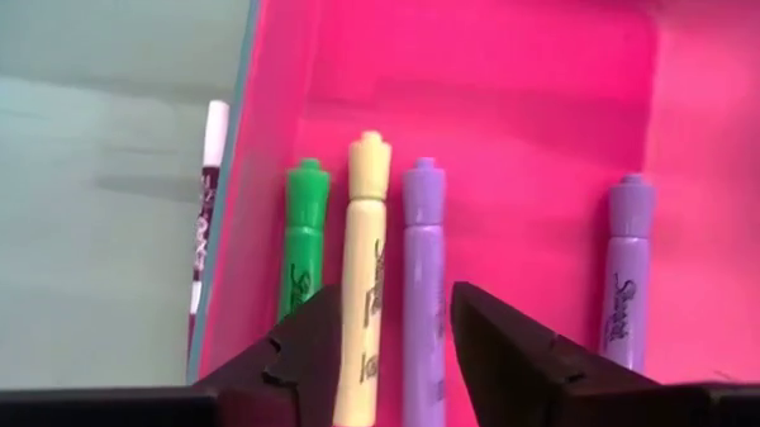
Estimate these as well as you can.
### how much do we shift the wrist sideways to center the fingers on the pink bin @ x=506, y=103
right: 5.7 cm

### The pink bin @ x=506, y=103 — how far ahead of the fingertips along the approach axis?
about 10.4 cm

